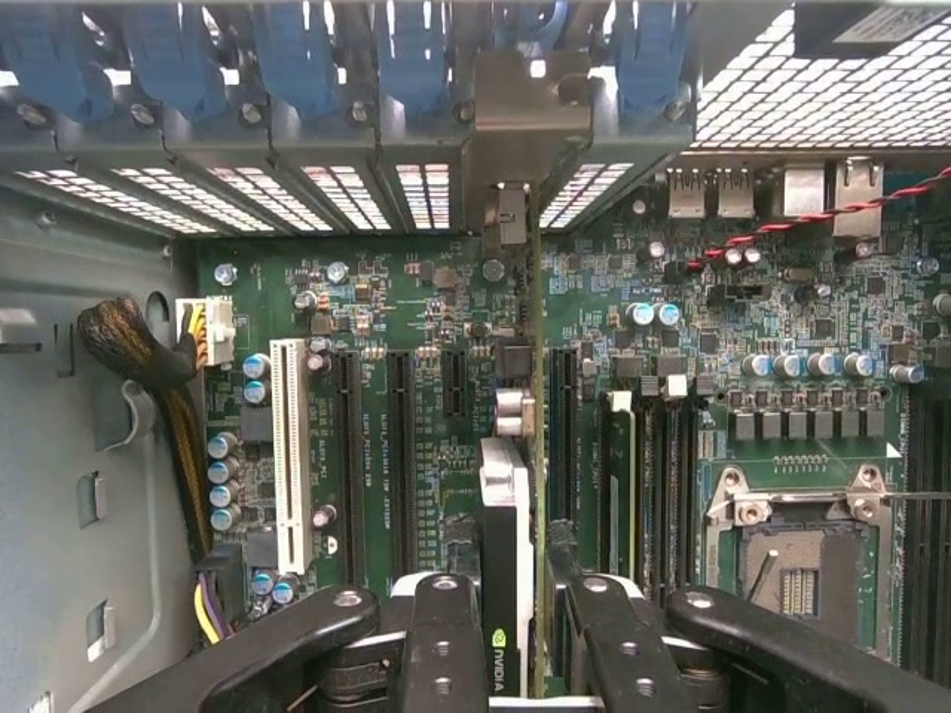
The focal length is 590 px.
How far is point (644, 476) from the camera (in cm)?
22.6
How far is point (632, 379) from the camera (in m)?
0.22
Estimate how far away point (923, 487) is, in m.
0.23
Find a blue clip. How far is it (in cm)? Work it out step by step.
Pixel: (297, 61)
Edge pixels: (262, 68), (330, 54)
Span in pixels = √((330 - 262)² + (68 - 54)²) = 69 px
Actual span ≈ 1.2 cm
Distance from the camera = focal length × actual span / span in pixels = 590 × 1.2 / 69 = 10.3 cm
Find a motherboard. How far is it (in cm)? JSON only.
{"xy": [401, 297], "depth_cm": 22.2}
